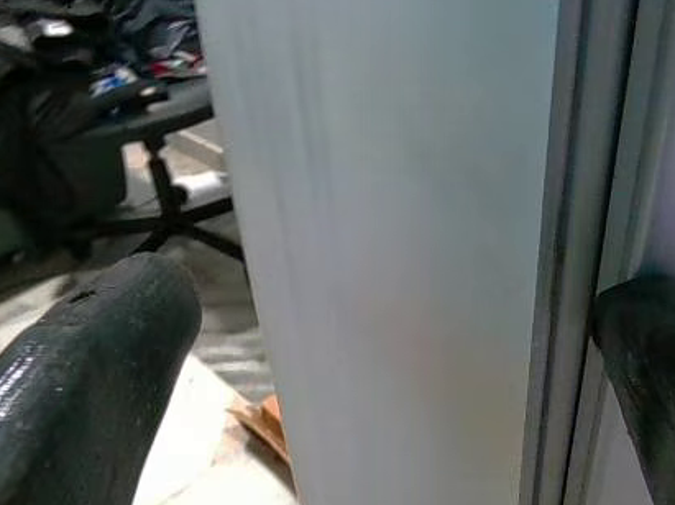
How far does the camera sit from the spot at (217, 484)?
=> 101.9 cm
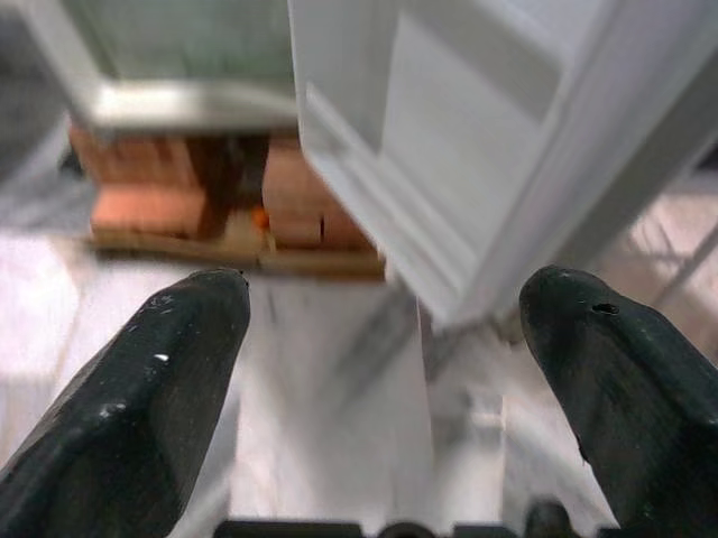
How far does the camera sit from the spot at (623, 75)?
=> 24.6 cm
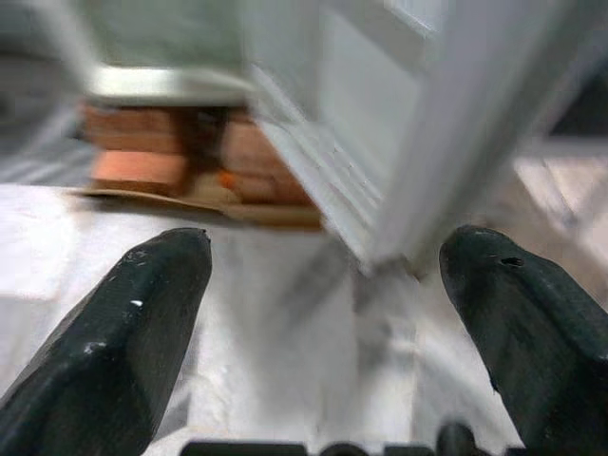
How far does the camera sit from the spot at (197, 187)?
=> 99.4 cm
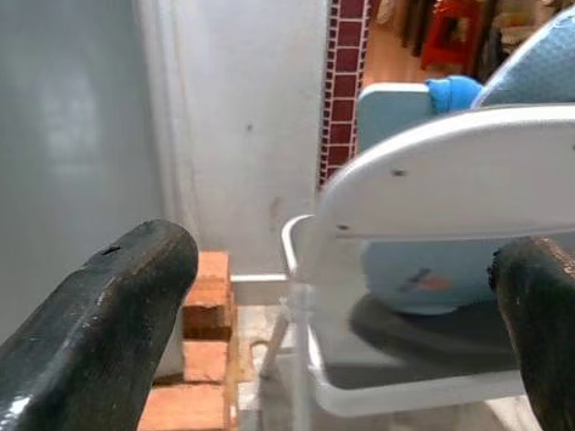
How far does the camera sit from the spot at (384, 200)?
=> 41.7 cm
